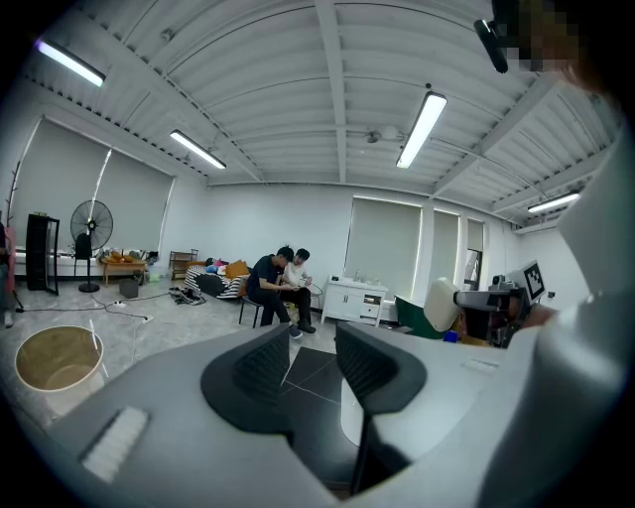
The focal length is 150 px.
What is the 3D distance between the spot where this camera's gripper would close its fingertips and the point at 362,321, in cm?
276.8

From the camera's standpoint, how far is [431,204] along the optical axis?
283.4 cm

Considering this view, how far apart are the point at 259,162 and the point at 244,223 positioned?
1.525m

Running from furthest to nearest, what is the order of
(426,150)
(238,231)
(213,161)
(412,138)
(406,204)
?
1. (238,231)
2. (406,204)
3. (213,161)
4. (426,150)
5. (412,138)

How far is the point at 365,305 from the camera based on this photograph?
2.468m

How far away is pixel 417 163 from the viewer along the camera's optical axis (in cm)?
207.7

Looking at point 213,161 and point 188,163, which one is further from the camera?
point 188,163

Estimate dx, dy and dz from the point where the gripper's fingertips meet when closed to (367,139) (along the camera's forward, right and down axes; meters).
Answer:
(1.335, 0.609, -1.360)

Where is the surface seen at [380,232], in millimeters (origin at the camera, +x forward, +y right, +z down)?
(3105, 1445, -419)

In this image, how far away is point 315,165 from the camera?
2835 mm

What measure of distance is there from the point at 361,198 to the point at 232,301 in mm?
3535

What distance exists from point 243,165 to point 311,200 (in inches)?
64.96

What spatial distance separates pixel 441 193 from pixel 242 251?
478.1 centimetres

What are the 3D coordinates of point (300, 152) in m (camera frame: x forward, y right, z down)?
(2.458, -0.262, -1.836)

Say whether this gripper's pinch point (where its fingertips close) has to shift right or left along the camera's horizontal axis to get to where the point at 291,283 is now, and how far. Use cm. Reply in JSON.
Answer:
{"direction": "left", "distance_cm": 36.4}

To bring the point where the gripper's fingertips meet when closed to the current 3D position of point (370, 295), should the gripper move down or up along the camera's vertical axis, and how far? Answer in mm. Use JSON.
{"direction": "down", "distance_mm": 708}

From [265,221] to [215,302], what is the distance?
207.5cm

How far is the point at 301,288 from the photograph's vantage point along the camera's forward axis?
7.244 ft

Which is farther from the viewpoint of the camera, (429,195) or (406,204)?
(406,204)

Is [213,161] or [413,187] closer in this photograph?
[213,161]

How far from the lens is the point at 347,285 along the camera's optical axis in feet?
8.288

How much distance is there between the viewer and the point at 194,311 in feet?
6.319

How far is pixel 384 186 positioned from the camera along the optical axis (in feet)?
9.345

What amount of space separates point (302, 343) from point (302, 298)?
641mm

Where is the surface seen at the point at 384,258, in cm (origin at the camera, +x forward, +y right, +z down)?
(305.2, 151.0, 14.5)

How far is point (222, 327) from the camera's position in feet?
5.683

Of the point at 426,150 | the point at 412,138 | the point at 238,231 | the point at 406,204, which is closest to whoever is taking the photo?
the point at 412,138
